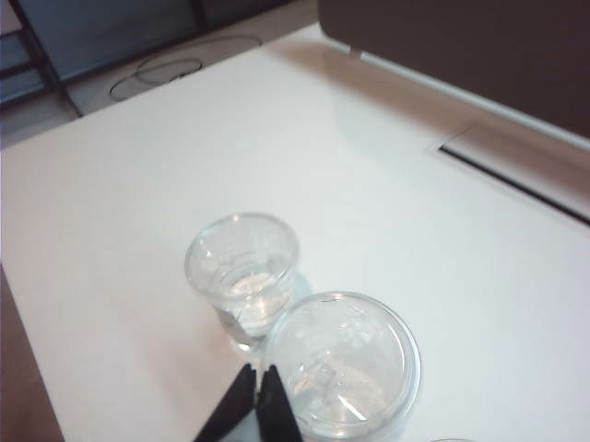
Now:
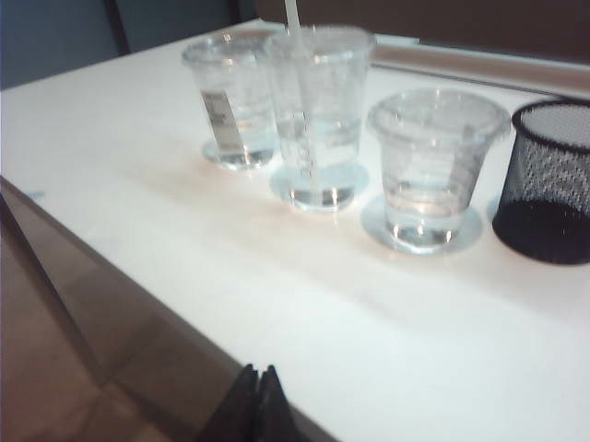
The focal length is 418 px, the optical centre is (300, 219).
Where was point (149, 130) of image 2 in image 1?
[174, 249]
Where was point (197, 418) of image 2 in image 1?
hidden
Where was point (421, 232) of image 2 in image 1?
out of view
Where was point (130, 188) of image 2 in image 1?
[136, 368]
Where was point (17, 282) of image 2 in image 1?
hidden
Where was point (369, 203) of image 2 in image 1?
out of view
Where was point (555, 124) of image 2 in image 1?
out of view
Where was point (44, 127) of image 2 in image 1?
[73, 221]
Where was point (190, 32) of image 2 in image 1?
out of view
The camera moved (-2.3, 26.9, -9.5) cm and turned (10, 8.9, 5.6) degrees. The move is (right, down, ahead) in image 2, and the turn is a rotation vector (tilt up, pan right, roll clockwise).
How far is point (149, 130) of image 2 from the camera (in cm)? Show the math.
Match in image 1: (174, 249)
Lens distortion: small
With the camera's turn undone = (174, 249) rotated by (-10, -8.9, -5.6) degrees = (101, 345)
Parallax in y = 345 - 130 = 215 px
Pixels from centre = 345 - 219 = 126 px
Depth = (focal length * move down - pixels from centre * move ahead) / parallax = (418 * 26.9 - 126 * (-9.5)) / 215 = (11244.2 - (-1197)) / 215 = 12441.2 / 215 = 57.9 cm
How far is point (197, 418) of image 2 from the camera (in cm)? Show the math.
Match in image 1: hidden, so can't triangulate
Depth by eye: about 111.9 cm
